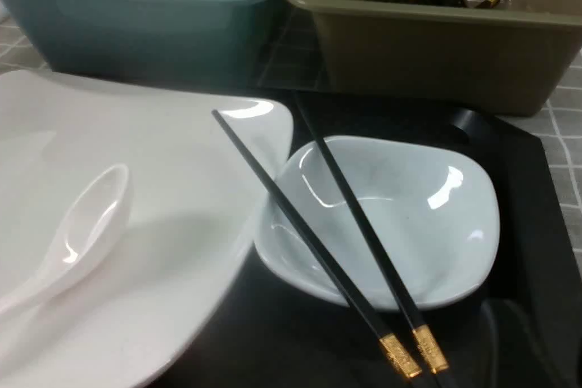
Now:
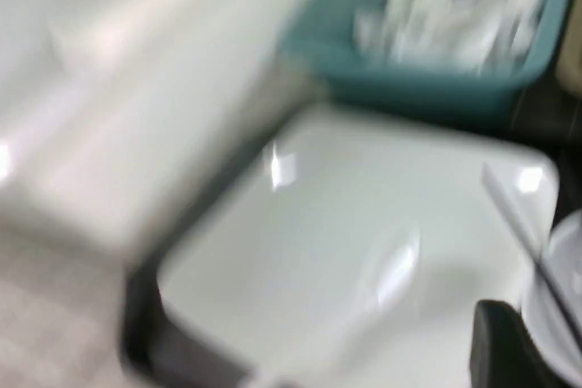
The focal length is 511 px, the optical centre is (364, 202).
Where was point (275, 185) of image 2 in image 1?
out of view
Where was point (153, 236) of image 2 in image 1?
out of view
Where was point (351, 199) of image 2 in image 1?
[58, 157]
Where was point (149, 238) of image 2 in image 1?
out of view
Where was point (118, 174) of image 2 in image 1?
out of view
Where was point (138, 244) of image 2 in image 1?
out of view
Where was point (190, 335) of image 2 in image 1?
out of view
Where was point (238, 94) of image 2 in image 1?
out of view
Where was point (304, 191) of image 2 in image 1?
out of view
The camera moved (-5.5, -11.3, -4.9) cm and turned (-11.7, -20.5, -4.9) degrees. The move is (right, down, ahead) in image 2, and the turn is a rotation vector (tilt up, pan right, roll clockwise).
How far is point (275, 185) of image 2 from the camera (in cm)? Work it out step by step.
Same point in image 1: out of view, so can't triangulate
Depth ≈ 44.5 cm
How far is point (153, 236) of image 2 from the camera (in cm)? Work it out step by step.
Same point in image 1: out of view, so can't triangulate
Depth ≈ 44.4 cm
